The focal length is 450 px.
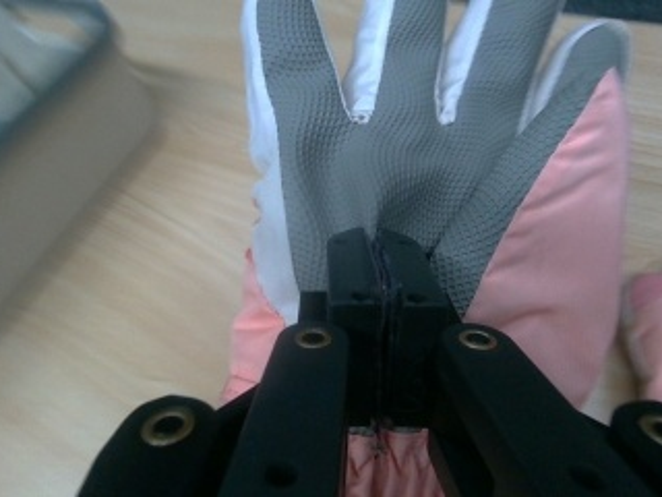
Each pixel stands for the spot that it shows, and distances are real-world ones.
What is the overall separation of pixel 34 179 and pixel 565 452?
0.285m

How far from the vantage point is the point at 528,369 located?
65 millimetres

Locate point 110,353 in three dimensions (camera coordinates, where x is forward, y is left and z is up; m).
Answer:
(0.246, 0.122, -0.058)

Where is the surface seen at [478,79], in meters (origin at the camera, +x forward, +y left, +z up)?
(0.144, -0.047, 0.054)

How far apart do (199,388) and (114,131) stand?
0.176 meters

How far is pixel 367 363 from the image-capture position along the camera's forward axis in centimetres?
8.1

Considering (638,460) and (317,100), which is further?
(317,100)

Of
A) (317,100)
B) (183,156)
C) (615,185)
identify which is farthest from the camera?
(183,156)

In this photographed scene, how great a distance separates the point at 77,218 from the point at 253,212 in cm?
11.6

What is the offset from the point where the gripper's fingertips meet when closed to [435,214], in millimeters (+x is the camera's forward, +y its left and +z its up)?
(20, -24, 16)

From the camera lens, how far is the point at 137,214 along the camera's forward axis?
0.297 m

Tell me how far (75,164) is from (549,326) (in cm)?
27.3

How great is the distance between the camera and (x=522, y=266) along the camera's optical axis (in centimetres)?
11.6

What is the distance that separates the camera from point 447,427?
74 mm

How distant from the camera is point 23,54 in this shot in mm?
362

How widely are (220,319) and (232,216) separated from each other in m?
0.069

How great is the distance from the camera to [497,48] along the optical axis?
0.143 metres

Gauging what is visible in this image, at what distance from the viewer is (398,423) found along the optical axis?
0.270 ft

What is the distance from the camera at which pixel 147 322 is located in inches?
9.92

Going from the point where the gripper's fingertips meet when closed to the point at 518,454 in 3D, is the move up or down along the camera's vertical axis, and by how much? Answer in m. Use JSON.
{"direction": "down", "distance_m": 0.016}

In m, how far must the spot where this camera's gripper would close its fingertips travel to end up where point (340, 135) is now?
0.050

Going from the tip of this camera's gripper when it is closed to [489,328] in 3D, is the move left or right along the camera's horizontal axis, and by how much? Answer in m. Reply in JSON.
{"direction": "right", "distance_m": 0.019}

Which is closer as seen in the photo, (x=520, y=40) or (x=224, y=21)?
(x=520, y=40)

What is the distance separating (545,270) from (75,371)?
0.792 ft

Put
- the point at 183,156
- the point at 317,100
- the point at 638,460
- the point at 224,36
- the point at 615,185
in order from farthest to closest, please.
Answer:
the point at 224,36, the point at 183,156, the point at 317,100, the point at 615,185, the point at 638,460

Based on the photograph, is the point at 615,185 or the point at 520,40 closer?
the point at 615,185

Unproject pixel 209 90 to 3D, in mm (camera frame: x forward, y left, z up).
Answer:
(354, 96, 125)
